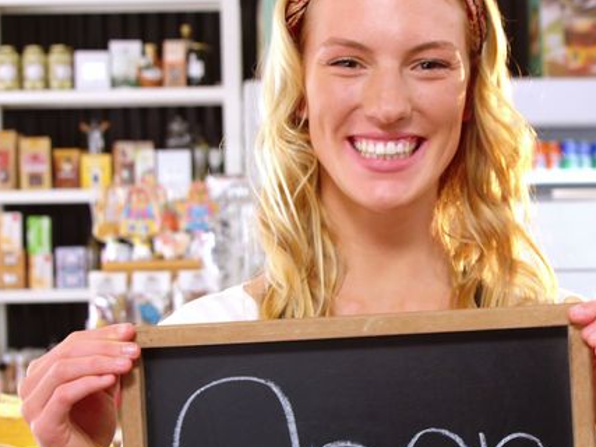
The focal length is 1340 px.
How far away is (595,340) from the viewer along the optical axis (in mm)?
1164

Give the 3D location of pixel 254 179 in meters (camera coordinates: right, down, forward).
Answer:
(-0.12, -0.13, 3.89)

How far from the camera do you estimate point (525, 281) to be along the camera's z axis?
155 cm

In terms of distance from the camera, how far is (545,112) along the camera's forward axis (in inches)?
206

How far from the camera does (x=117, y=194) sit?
3.85 meters

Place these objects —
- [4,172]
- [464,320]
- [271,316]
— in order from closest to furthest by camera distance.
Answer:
[464,320]
[271,316]
[4,172]

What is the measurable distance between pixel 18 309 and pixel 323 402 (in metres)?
4.82

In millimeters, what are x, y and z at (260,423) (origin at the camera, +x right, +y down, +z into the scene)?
(-34, 183, 1221)

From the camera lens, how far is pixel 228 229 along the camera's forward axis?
3.47 m

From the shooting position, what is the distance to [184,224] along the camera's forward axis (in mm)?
3843

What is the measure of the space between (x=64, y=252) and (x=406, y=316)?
4.48 meters

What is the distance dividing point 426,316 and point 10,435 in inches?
52.2

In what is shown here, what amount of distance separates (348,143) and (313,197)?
0.49ft

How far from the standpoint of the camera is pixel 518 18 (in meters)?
5.94

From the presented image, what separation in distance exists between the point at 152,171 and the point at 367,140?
4.23m

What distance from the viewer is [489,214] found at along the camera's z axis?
1558mm

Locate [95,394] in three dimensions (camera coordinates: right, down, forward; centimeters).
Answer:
(-19, 16, 128)

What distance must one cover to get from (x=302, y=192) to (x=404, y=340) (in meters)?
0.37

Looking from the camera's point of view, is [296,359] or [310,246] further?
[310,246]

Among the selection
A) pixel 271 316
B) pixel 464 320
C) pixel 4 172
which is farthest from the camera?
pixel 4 172

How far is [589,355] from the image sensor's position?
3.87 feet

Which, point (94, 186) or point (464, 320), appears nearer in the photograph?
point (464, 320)

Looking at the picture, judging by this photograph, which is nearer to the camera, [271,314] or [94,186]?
[271,314]
